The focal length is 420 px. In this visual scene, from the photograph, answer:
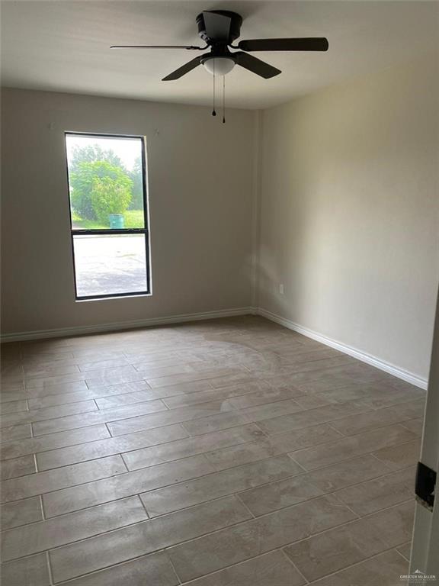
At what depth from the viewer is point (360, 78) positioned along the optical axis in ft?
12.1

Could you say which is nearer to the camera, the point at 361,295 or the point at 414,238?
the point at 414,238

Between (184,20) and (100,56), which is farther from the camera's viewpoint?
(100,56)

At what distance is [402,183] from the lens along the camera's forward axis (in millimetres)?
3373

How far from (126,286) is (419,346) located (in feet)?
10.5

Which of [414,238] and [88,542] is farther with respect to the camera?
[414,238]

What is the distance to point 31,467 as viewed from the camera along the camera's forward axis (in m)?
2.35

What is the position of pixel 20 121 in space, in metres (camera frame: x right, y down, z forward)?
(-1.97, -1.69, 4.15)

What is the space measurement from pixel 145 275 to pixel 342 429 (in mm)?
3073

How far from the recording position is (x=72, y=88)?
4.09 m

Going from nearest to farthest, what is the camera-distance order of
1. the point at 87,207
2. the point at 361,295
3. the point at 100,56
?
1. the point at 100,56
2. the point at 361,295
3. the point at 87,207

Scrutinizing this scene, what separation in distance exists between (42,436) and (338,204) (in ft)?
10.5

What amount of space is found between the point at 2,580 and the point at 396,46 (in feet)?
12.2

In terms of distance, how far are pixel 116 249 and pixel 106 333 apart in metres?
0.96

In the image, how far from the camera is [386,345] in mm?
3676

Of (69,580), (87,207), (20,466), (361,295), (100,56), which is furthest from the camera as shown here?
(87,207)

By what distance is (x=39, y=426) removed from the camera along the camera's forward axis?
109 inches

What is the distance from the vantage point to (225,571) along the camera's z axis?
1685 millimetres

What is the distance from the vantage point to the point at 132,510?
6.61 feet

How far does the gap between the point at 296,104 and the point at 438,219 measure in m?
2.21

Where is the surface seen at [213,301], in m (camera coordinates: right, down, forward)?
(-0.08, 0.10, 5.39)

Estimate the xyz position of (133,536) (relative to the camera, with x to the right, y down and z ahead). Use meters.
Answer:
(-0.38, 1.08, 1.86)

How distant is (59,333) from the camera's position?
4660 mm
